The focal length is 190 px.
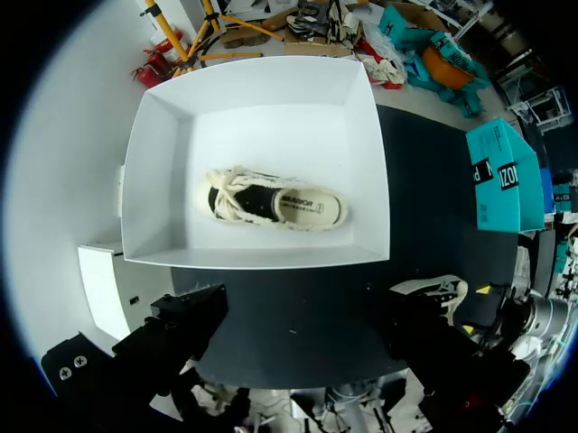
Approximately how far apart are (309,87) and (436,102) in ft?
5.49

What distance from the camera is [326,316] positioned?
13.57 inches

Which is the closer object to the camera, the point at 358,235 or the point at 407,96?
the point at 358,235

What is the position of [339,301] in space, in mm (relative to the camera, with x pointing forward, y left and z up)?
(345, -88, -158)

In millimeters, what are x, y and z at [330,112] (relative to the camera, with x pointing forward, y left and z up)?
(342, -73, 224)

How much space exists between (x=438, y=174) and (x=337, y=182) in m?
0.26

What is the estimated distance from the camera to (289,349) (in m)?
0.34

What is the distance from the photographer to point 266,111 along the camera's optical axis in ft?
1.12

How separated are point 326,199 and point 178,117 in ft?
1.22

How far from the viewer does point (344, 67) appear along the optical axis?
0.22 meters

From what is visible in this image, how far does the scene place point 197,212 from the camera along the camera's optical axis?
340 mm

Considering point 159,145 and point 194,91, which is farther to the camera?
point 159,145

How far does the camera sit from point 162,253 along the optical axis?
28.4 cm

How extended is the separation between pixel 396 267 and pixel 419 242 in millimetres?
78

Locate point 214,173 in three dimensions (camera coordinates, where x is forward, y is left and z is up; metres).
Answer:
(0.271, 0.123, 0.074)

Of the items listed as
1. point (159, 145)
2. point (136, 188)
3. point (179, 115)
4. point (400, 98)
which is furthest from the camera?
point (400, 98)

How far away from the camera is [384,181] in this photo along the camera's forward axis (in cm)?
20.9

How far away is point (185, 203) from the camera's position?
34.0 centimetres

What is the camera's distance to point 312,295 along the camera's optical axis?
0.34 metres

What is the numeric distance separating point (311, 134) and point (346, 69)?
14.9 cm

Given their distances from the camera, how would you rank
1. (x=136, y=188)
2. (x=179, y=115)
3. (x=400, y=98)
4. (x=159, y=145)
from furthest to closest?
(x=400, y=98) > (x=179, y=115) > (x=159, y=145) > (x=136, y=188)

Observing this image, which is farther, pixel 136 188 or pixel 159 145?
pixel 159 145

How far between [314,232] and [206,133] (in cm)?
30.0
